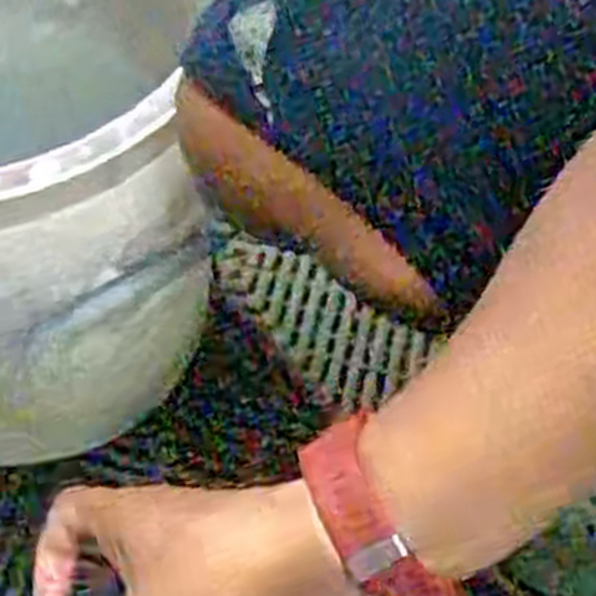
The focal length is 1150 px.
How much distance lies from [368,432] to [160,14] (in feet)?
1.59

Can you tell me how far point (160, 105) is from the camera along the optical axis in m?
0.52

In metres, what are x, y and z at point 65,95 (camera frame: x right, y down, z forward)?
(-0.174, -0.152, 0.847)

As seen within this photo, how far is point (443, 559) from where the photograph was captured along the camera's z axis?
1.408 feet

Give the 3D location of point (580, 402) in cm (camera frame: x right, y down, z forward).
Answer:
(9.8, 3.6, 41.8)

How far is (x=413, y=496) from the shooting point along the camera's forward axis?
1.391ft

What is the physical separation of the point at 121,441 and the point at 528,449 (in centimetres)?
40.0

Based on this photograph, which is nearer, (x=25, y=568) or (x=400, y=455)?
(x=400, y=455)

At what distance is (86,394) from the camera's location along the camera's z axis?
74.1 cm

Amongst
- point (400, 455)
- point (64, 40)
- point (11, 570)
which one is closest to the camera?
point (400, 455)

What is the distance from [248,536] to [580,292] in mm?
152

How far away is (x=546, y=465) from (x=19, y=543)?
1.346 ft

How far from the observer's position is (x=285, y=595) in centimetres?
43.6

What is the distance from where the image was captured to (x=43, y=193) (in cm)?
49.9

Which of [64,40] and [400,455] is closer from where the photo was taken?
[400,455]

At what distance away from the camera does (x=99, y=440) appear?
0.76 meters

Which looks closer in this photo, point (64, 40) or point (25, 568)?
point (25, 568)

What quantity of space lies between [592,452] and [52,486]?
424mm

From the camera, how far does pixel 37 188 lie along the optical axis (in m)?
0.49

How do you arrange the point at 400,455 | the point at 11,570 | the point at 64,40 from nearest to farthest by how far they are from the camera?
the point at 400,455, the point at 11,570, the point at 64,40

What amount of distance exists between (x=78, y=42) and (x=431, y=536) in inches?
20.37

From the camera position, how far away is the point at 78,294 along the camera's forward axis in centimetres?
59.2

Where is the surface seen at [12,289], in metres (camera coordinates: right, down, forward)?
(-0.144, -0.004, 0.572)
